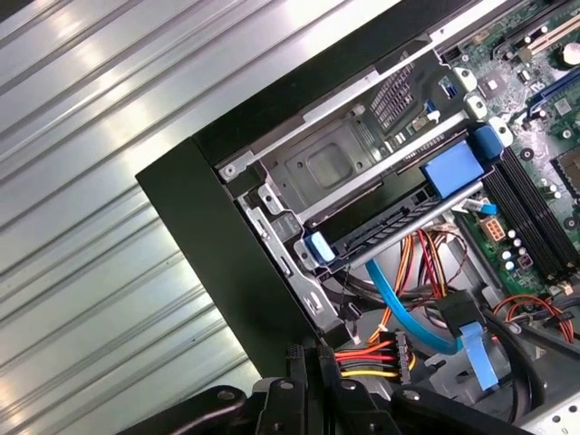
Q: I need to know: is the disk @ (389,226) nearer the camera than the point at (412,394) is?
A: No.
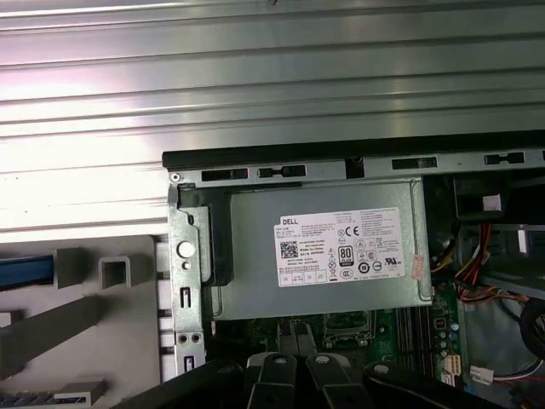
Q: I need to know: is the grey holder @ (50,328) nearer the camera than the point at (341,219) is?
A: No.
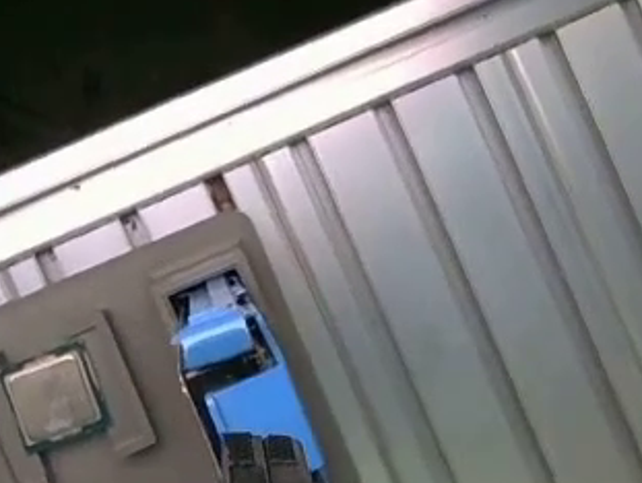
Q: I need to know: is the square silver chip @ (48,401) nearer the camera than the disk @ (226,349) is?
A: No.
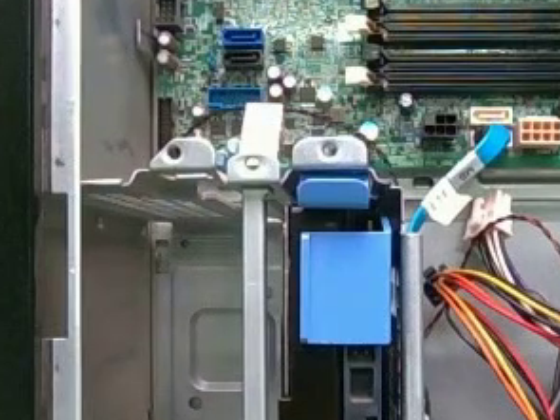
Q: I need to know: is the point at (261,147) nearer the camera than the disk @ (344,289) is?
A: No.
